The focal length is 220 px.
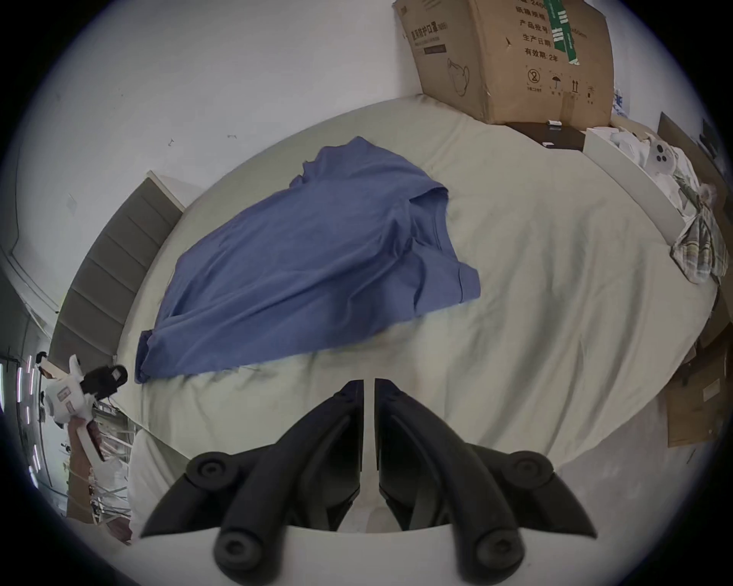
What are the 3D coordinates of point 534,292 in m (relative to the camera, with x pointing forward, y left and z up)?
(0.166, -0.160, 0.001)

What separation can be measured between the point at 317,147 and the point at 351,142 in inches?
7.05

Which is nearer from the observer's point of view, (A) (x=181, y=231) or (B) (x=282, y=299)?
(B) (x=282, y=299)

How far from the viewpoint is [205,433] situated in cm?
19.0

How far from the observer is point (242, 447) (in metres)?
0.170

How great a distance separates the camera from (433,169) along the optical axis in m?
0.299

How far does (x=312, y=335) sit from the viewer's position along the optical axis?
21.0 cm

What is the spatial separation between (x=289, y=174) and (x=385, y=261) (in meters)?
0.424

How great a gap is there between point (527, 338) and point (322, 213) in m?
0.306

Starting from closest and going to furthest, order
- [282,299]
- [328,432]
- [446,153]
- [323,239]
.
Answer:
[328,432] < [282,299] < [323,239] < [446,153]

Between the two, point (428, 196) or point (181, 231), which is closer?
point (428, 196)

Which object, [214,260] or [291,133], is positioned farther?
[291,133]

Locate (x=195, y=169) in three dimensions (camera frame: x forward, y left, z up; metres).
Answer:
(0.836, 0.961, 0.698)

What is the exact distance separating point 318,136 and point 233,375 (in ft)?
2.463

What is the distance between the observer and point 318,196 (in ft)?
1.114

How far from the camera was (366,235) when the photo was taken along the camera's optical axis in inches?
9.97

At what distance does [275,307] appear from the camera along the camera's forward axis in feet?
0.776

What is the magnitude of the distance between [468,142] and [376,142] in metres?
0.209

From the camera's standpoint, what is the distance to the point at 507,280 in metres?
0.181

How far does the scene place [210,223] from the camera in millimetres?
523

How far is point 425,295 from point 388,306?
1.42 inches

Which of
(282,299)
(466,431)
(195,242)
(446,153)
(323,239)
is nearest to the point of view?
(466,431)

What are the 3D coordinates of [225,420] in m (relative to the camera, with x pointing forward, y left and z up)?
(0.192, 0.167, -0.151)
